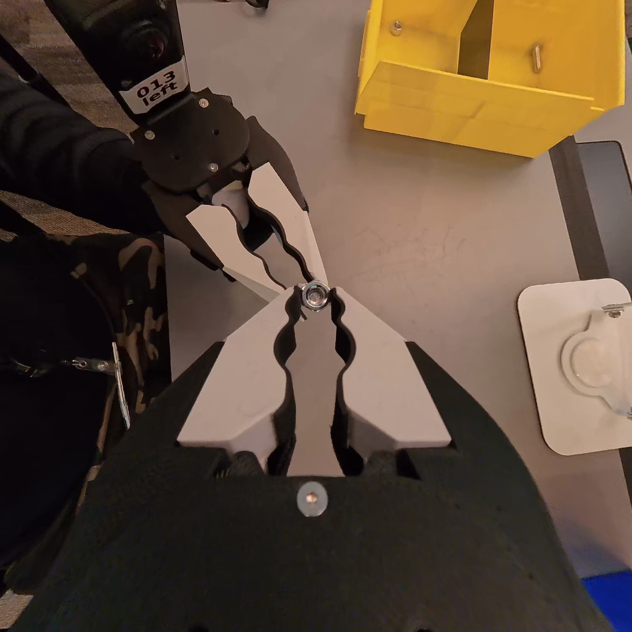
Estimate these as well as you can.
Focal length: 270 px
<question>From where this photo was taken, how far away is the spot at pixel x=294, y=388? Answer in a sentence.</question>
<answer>It's about 34.0 centimeters away.</answer>
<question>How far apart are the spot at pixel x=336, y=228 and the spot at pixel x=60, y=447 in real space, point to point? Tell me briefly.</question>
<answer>Around 39.5 centimeters.</answer>
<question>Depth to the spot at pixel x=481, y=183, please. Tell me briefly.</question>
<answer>Depth: 39.2 centimeters.</answer>
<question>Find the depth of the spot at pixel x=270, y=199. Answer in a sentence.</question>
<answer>The depth is 17.9 centimeters.</answer>
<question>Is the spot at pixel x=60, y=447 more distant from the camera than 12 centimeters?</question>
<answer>Yep</answer>
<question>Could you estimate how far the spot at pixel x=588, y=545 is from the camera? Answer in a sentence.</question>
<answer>It's roughly 33.7 centimeters from the lens.</answer>
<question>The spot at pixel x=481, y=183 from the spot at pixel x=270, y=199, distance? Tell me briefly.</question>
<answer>Looks like 36.8 centimeters.</answer>
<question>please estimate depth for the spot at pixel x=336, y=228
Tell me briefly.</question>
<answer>37.1 centimeters, roughly.</answer>
